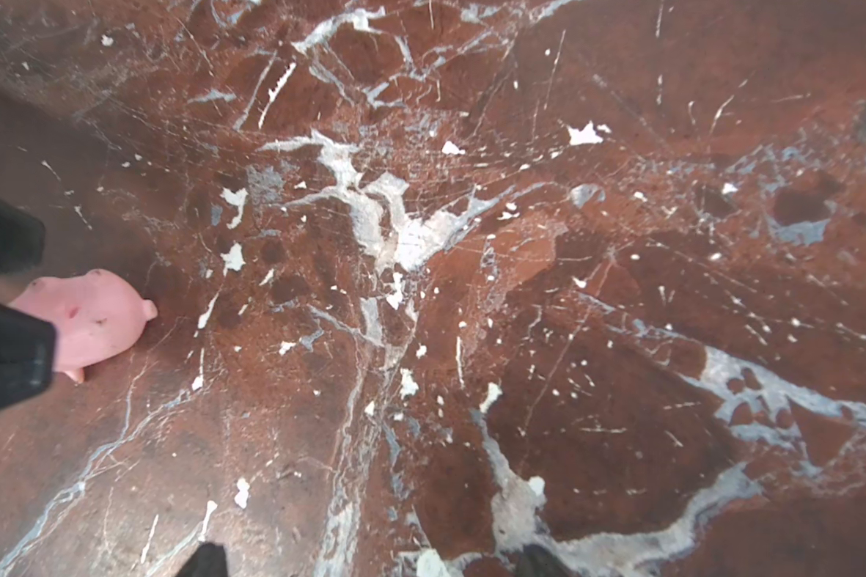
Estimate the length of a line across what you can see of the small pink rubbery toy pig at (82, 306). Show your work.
Real size ≈ 3.2 cm
Opposite edges: (63, 279), (116, 353)
Size in pixels = √((116 − 63)² + (353 − 279)²) = 91 px
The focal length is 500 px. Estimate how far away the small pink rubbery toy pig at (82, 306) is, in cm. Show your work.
Depth = focal length × real size ÷ size in pixels = 500 × 3.2 ÷ 91 = 17.6 cm
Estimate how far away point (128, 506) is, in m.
0.178
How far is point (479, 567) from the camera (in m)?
0.157
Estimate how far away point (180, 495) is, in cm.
17.6
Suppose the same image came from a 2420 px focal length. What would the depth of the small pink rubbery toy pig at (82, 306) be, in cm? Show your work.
Depth = focal length × real size ÷ size in pixels = 2420 × 3.2 ÷ 91 = 85.1 cm
